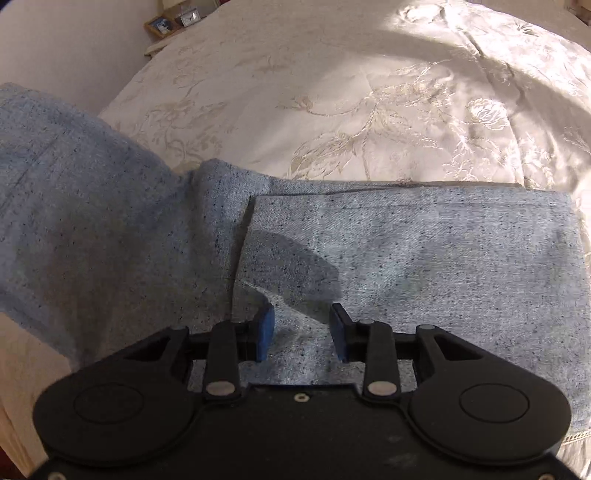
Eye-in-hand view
Estimate the camera's range to the pants @ (424, 251).
173 mm
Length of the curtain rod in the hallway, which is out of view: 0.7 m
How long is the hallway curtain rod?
0.7 m
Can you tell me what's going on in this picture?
A black gripper with blue-tipped fingers is held over a partly folded grey-blue cloth lying on a pale, floral-patterned bedspread.
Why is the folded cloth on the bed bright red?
It isn't red; it's greyish blue.
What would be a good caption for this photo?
A gripper hovers over grey-blue fabric on a sunlit bed.
what depth is the spot at pixel (411, 428) at
44 mm
Where along the depth axis is the spot at pixel (528, 314), counting from the camera?
148 mm
